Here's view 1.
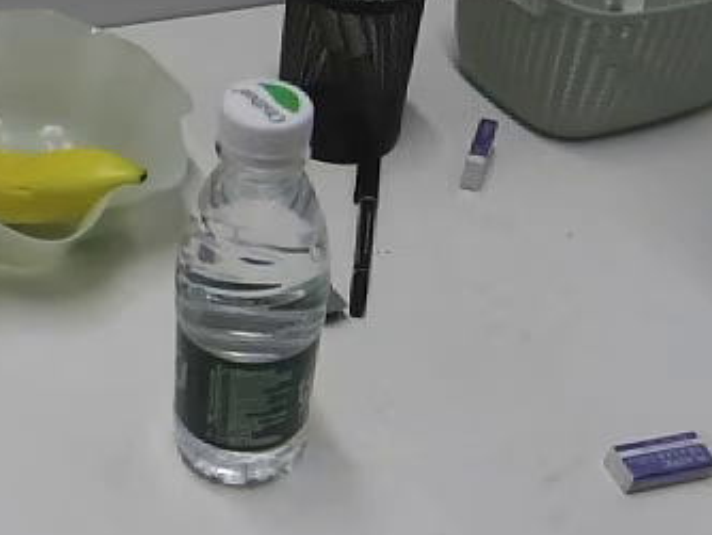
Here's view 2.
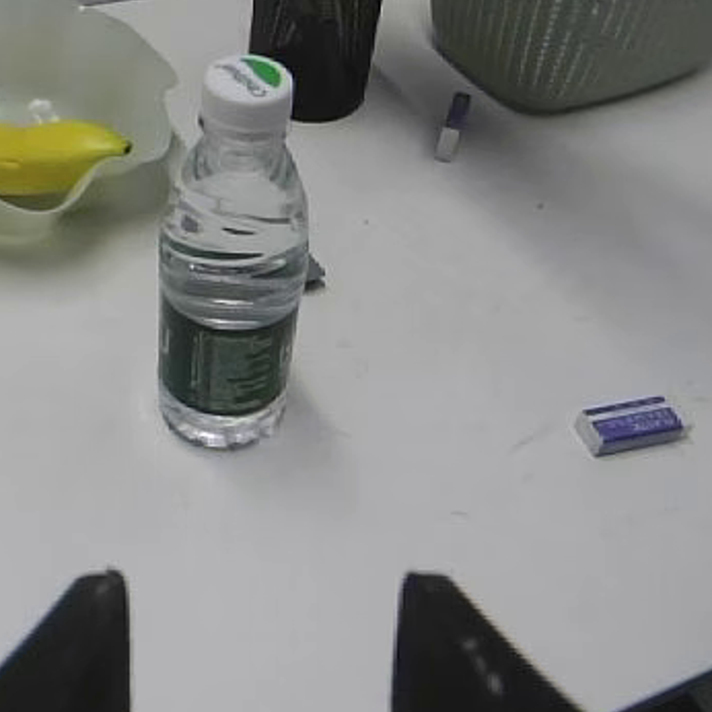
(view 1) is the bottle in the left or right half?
Left

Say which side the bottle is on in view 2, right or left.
Left

